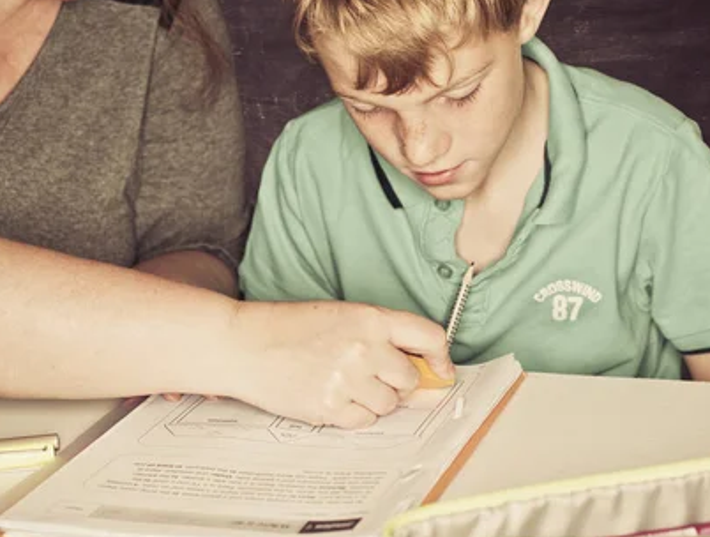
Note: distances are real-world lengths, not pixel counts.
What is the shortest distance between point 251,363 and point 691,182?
0.54 metres

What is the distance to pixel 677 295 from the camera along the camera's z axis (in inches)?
49.5

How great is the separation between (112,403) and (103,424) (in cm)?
4

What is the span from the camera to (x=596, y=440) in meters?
0.90

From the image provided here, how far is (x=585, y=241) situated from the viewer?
1.28 meters

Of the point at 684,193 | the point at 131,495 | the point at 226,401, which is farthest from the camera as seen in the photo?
the point at 684,193

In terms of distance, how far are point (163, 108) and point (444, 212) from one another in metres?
0.37

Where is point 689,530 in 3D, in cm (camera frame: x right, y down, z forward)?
(19, 15, 69)

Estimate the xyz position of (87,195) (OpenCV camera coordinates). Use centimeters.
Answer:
(-31, -8, 139)

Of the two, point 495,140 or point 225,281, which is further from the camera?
point 225,281

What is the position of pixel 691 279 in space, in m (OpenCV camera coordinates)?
(0.35, 0.01, 1.25)

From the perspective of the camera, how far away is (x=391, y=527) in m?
0.66

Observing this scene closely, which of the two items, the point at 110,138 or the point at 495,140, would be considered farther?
the point at 110,138

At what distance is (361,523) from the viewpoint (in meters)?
0.77

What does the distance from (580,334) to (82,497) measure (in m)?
0.63

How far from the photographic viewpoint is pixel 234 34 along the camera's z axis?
6.32 feet

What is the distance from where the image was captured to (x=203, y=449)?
0.92 metres

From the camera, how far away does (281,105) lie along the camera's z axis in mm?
1933

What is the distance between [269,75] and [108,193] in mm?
590

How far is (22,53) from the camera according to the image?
1.36 meters

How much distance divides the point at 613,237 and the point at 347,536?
63 centimetres

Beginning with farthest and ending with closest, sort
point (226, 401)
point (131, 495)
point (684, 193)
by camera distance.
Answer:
point (684, 193)
point (226, 401)
point (131, 495)

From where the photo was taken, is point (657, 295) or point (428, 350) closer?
point (428, 350)
